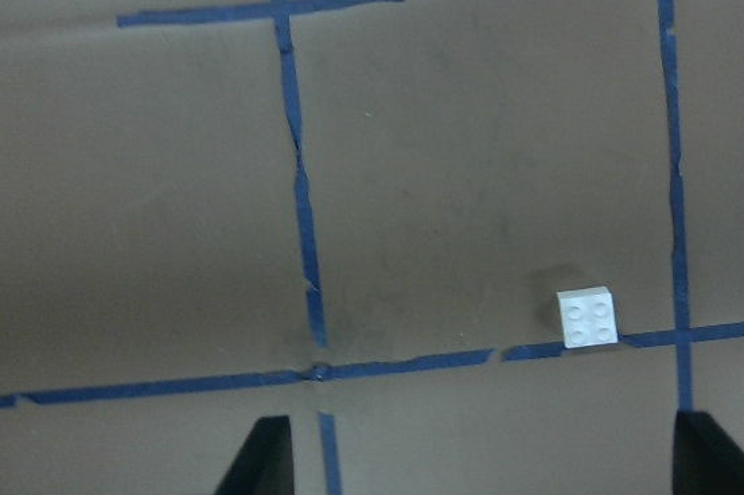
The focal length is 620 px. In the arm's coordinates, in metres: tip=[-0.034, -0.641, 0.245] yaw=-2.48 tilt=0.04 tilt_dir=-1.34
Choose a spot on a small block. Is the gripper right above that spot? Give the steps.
Small block: pixel (591, 316)
Spot straight below the gripper: (448, 270)
Error right in the image ~ 0.087 m
Error up in the image ~ -0.026 m
Image right, in the arm's axes = (cos(yaw), sin(yaw)) = (cos(-2.48), sin(-2.48)) = (-0.789, -0.614)
Image up, in the arm's axes = (-sin(yaw), cos(yaw)) = (0.614, -0.789)
Move = error right * image right + error up * image up = 0.087 * (-0.789, -0.614) + (-0.026) * (0.614, -0.789) = (-0.085, -0.033) m
Goal = tip + move = (-0.034, -0.641) + (-0.085, -0.033) = (-0.119, -0.674) m
Length of the move = sqrt((-0.085)**2 + (-0.033)**2) = 0.091 m
Lined up (within 0.02 m)? 0.091 >= 0.02, so no
